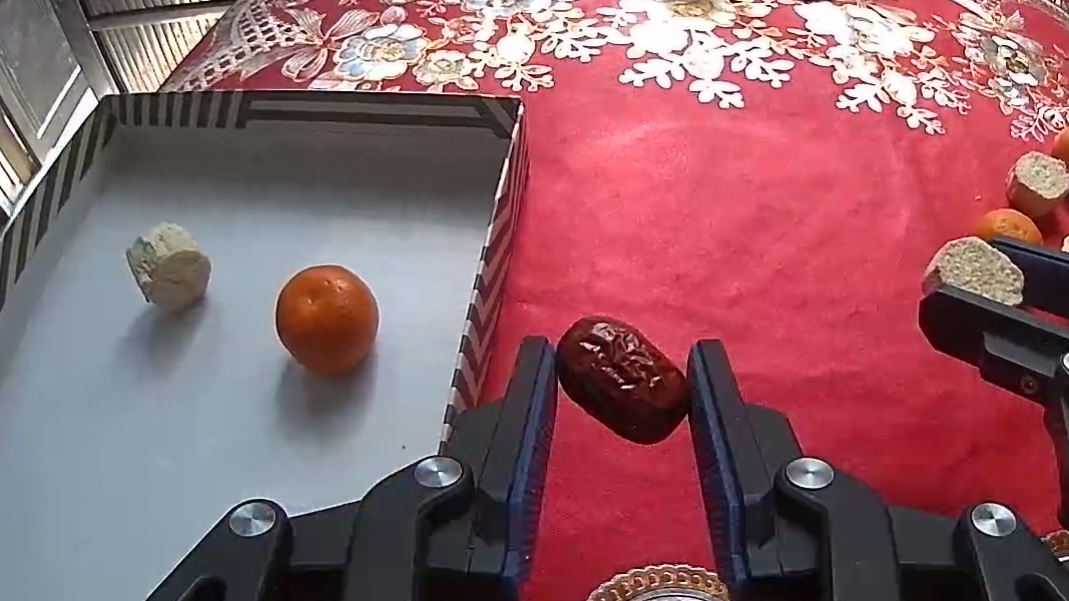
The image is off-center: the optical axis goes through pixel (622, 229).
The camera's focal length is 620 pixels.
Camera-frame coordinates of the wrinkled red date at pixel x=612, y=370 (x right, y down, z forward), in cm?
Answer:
(-0.1, 2.9, 11.2)
